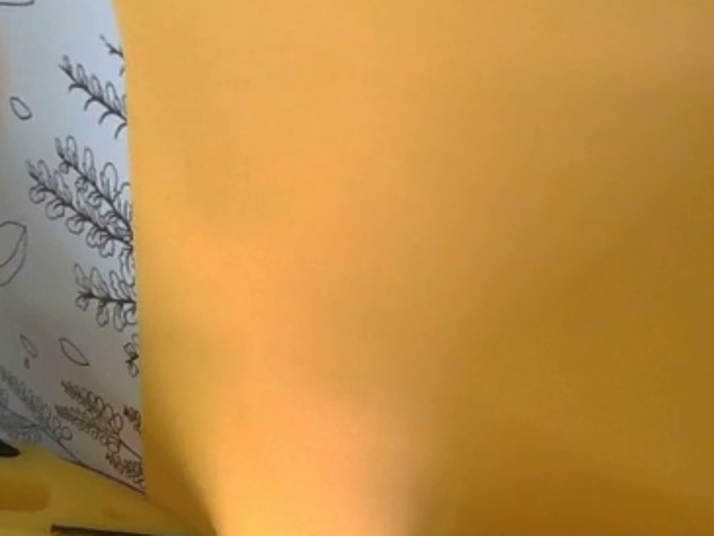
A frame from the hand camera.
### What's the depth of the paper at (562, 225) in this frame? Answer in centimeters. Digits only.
6.5

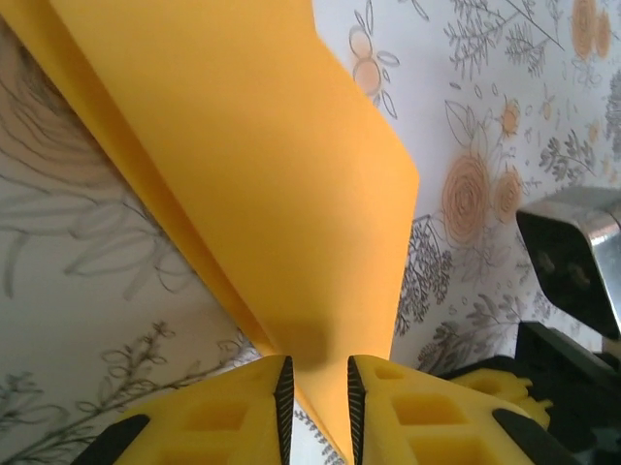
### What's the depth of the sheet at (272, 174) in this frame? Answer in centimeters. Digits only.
9.7

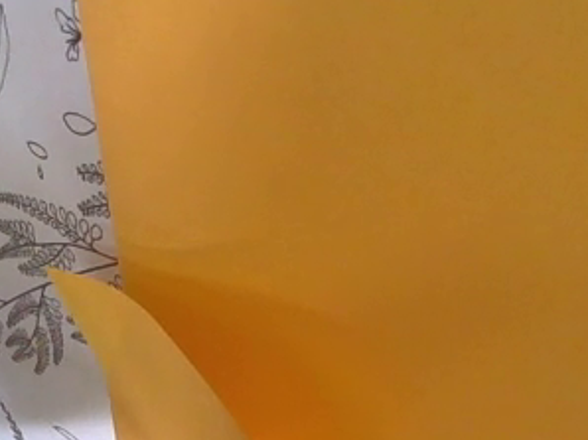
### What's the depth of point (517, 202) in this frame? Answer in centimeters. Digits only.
7.1

